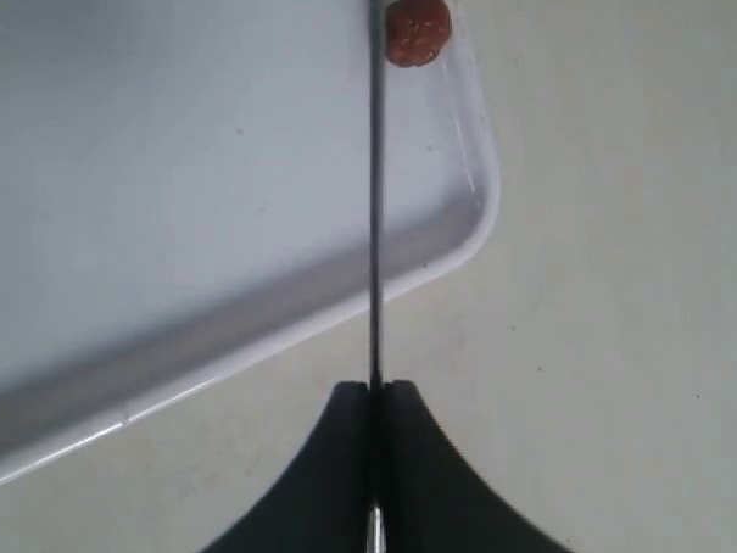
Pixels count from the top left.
From the camera, how far is pixel (696, 308)? (in centimetres) Format: JSON
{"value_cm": 30.1}
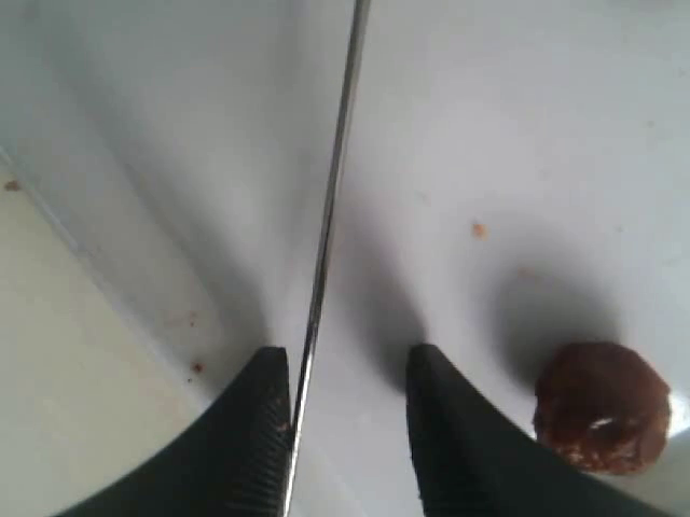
From the camera, how far is pixel (578, 410)? (in centimetres) Format: JSON
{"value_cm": 10.6}
